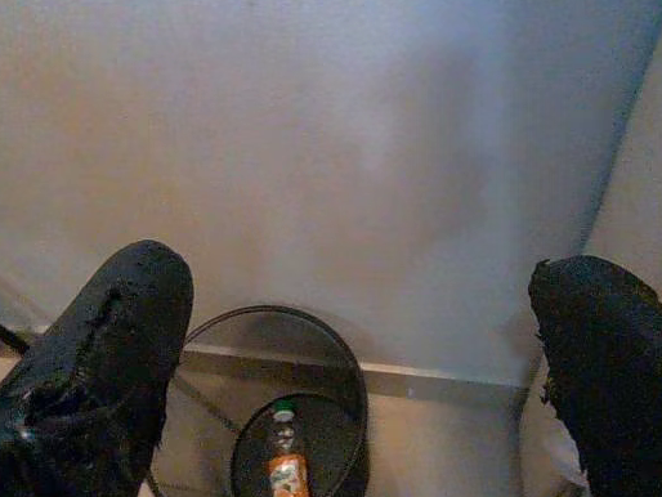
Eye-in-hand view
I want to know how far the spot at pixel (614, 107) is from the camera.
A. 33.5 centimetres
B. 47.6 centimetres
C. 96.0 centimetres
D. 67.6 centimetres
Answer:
A
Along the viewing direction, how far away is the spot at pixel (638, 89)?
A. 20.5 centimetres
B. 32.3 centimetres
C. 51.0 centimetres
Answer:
B
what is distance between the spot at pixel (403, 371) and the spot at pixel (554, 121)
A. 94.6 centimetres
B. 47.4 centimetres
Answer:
B
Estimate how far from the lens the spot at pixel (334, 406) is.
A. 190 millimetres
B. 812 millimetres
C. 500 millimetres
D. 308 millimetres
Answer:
B
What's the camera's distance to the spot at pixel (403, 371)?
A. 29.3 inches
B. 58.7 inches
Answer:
A
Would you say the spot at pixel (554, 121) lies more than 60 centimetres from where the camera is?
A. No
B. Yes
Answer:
A
